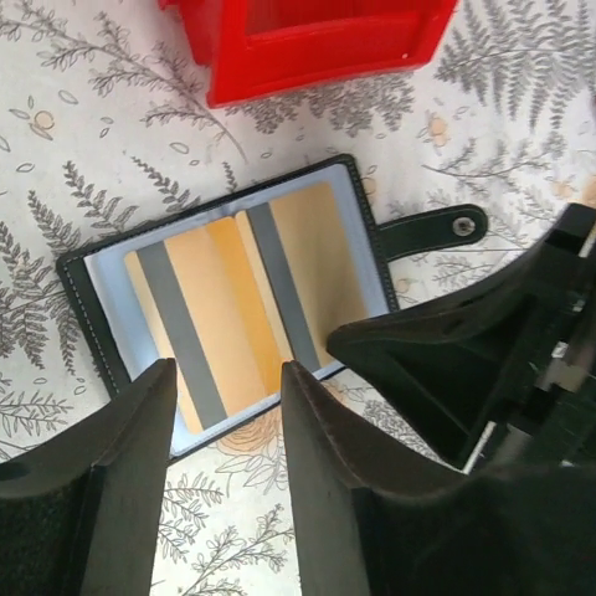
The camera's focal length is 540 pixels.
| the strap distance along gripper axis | 12.4 cm |
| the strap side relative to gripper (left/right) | right |
